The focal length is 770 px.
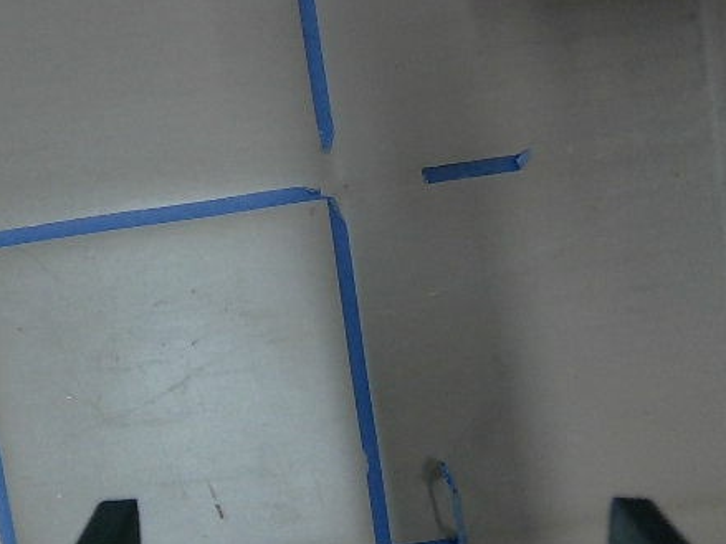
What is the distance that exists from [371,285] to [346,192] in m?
0.060

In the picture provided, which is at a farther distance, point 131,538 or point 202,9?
point 202,9

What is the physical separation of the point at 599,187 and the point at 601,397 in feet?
0.439

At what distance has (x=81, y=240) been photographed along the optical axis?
1.541 ft

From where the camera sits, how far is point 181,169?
0.468m

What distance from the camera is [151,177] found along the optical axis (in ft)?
1.534

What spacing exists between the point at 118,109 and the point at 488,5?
0.236 m

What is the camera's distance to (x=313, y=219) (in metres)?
0.476

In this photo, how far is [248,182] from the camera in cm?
47.1

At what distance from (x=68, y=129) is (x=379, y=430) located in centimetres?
27.2

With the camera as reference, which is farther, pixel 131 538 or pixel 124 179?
pixel 124 179

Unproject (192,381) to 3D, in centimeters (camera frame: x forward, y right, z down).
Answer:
(48.6, -10.8, 6.9)

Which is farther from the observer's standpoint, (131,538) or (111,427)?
(111,427)

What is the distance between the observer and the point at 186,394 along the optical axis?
1.596 ft

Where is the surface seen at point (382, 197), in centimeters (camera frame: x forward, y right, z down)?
(47.7, 1.2, -4.6)

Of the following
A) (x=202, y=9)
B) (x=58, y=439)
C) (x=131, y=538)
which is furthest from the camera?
(x=58, y=439)

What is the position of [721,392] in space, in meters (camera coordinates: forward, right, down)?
(0.506, 0.228, 0.076)

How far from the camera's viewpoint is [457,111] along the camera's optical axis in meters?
0.473

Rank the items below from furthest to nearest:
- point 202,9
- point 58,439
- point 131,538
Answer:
point 58,439
point 202,9
point 131,538

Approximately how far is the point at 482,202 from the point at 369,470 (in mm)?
185

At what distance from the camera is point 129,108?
0.461 metres

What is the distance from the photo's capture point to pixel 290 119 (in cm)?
46.8

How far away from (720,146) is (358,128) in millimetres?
225
